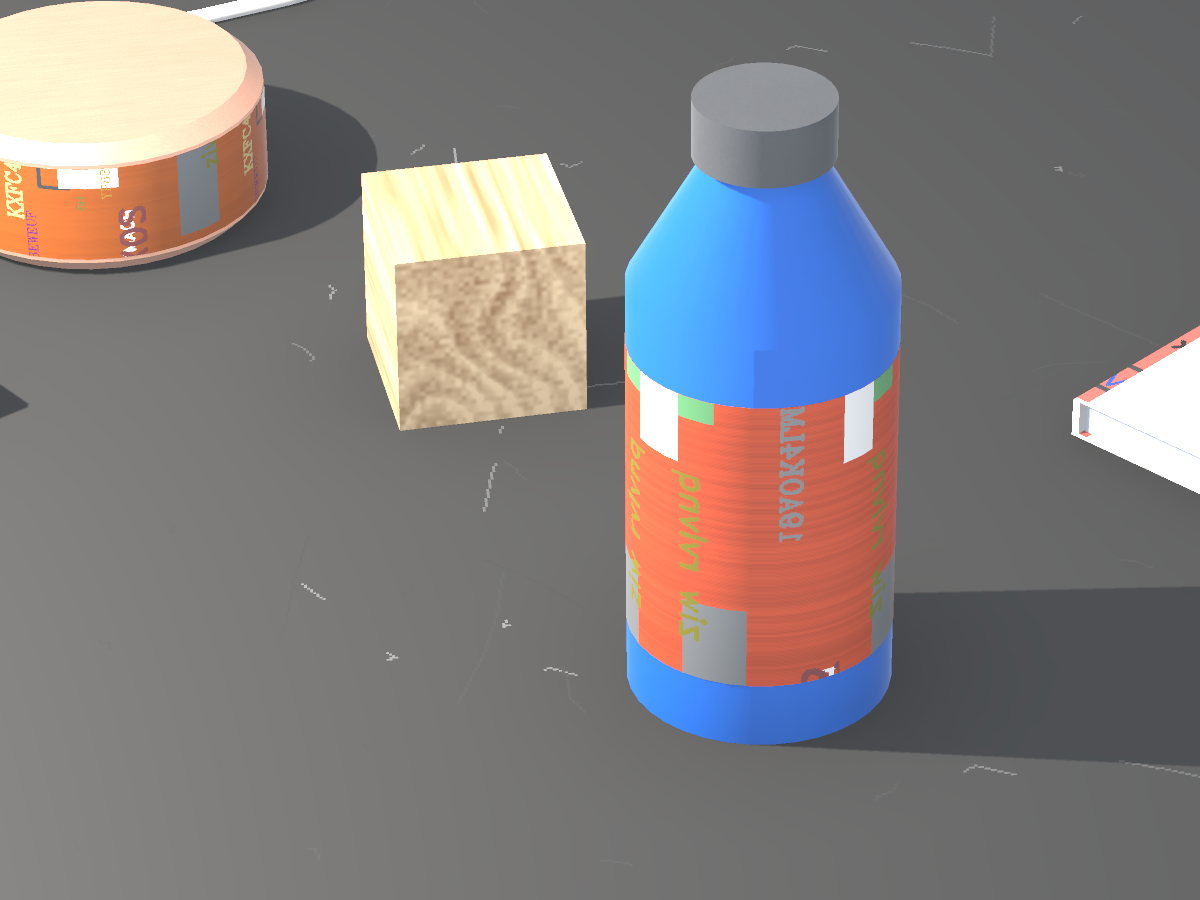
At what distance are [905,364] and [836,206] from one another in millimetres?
183

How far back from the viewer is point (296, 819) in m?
1.07

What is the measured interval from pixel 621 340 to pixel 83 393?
0.424 feet

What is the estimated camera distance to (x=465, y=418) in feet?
3.96

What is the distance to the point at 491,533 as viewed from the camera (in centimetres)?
116.8

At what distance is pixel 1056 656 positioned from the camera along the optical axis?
1.12 m

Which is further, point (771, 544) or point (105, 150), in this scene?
point (105, 150)

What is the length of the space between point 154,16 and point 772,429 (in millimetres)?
314

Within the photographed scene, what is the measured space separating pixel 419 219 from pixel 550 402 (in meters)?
0.05

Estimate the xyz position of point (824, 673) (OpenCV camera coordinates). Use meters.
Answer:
(0.047, 0.047, 1.090)

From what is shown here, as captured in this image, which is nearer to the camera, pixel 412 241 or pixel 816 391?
pixel 816 391

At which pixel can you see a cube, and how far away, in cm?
(475, 291), 119.1 cm

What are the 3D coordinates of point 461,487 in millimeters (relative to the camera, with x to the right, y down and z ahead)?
(-32, 9, 1185)

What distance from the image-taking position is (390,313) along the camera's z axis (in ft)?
3.93

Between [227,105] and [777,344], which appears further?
[227,105]

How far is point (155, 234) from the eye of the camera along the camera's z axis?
1266 mm

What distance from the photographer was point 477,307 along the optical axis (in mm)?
1193

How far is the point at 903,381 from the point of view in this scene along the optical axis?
1.22 m
